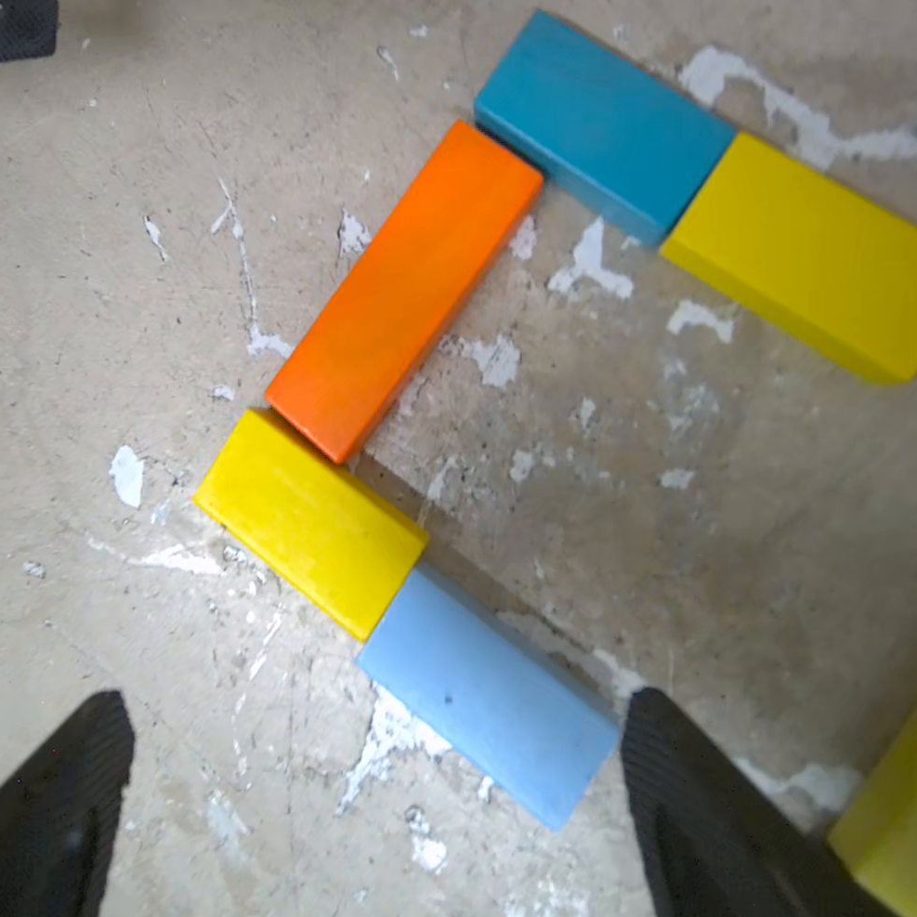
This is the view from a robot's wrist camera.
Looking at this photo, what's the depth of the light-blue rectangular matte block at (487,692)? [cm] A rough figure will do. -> 16 centimetres.
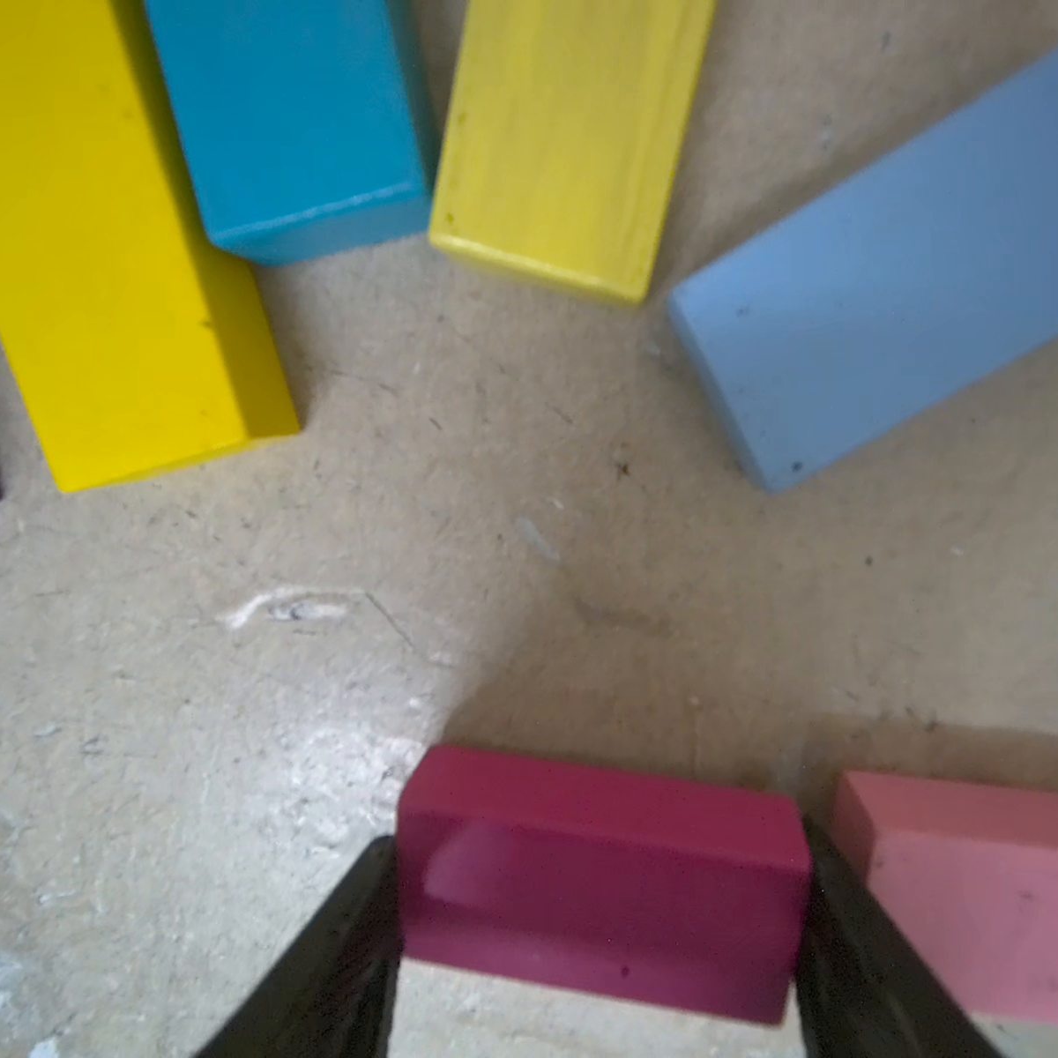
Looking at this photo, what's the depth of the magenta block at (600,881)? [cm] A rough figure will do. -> 9 centimetres.
